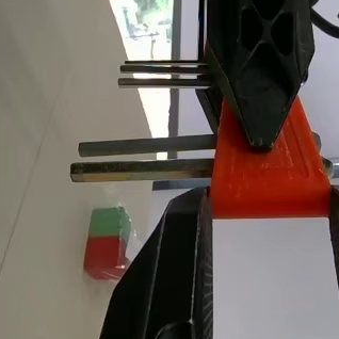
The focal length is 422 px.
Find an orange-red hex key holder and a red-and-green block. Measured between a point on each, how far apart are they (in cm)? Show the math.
Orange-red hex key holder: pixel (271, 164), depth ≈ 10.2 cm
Red-and-green block: pixel (106, 242), depth ≈ 45.1 cm
Difference across the image ≈ 14.1 cm
Depth difference = 45.1 - 10.2 = 34.9 cm
Straight-line distance = √(difference across the image² + depth difference²) = √(14.1² + 34.9²) = 37.6 cm
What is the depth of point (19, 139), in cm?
36.8
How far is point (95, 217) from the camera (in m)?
0.478
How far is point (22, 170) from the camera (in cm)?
36.6
